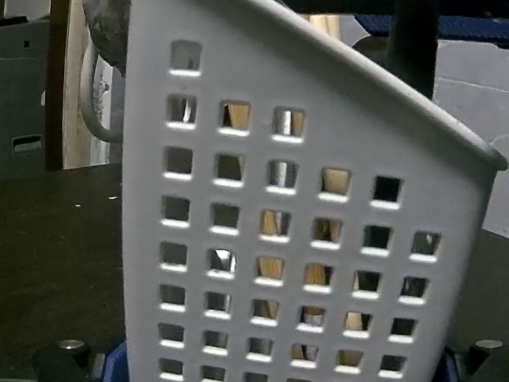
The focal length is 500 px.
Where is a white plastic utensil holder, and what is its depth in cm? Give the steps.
Pixel: (302, 208)
Edges: (122, 197), (487, 205)
Size in pixels = sqrt((487 - 122)**2 + (205 - 197)**2) = 365 px
True size ~ 7.1 cm
Distance = focal length * true size / size in pixels = 500 * 7.1 / 365 = 9.7 cm
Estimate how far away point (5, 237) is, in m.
0.333
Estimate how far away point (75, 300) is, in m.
0.274
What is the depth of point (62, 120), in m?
0.784
